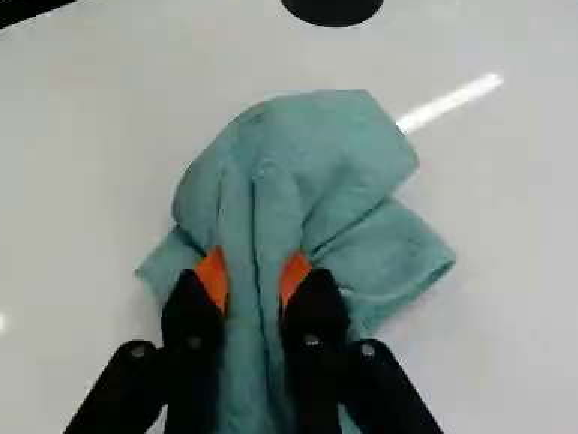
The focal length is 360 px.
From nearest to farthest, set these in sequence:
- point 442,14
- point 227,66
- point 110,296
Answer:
point 110,296
point 227,66
point 442,14

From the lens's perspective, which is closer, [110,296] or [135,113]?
[110,296]

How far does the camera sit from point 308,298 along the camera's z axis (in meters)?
0.137

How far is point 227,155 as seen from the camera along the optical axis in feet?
0.551

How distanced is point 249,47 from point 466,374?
26.1 cm

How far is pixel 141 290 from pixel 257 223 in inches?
3.79

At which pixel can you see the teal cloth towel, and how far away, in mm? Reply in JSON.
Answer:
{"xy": [285, 176], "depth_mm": 166}

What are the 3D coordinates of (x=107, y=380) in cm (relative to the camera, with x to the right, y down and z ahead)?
(-5.8, 5.2, 11.1)

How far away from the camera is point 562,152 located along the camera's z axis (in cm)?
26.1

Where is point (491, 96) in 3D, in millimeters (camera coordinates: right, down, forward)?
(148, -89, 275)

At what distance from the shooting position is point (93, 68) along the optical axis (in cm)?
25.4

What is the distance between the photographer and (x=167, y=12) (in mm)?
280

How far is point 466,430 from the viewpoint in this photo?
0.642ft

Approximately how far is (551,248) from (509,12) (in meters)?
0.205

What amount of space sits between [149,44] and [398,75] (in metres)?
0.195

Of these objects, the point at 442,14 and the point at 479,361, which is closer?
the point at 479,361

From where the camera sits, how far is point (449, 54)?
0.286 meters

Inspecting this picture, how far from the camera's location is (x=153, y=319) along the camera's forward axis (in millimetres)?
198
